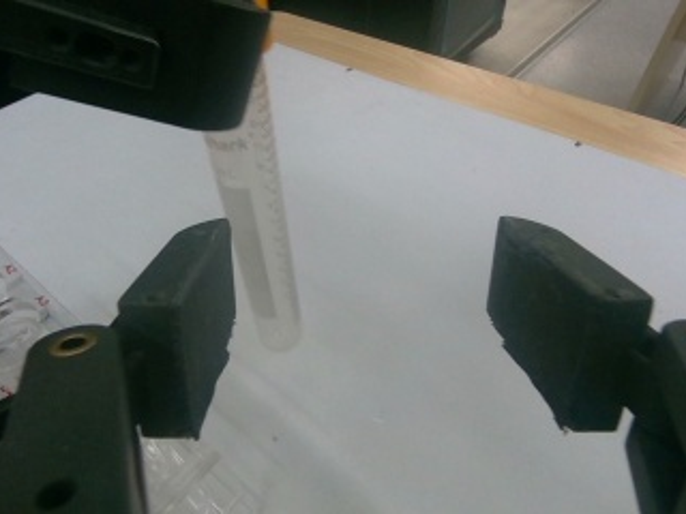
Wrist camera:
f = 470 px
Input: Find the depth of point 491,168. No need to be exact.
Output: 32 centimeters
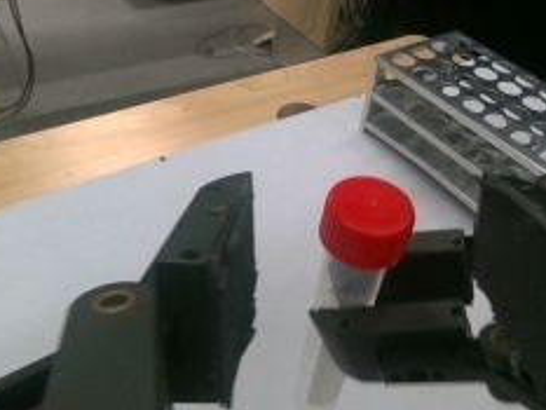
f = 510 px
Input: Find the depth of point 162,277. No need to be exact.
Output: 8 centimeters
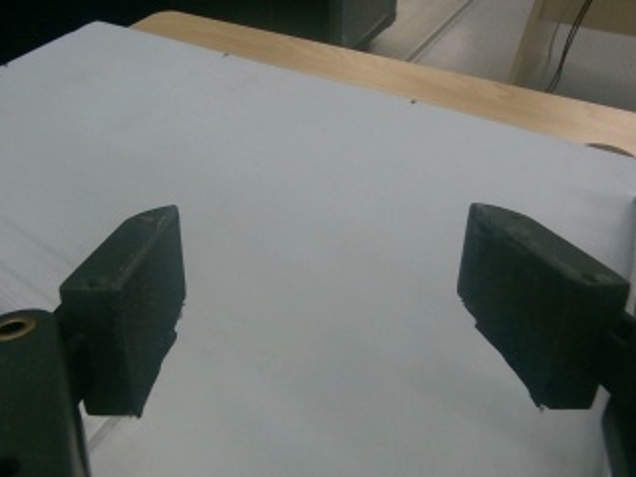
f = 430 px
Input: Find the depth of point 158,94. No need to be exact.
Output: 39 centimeters
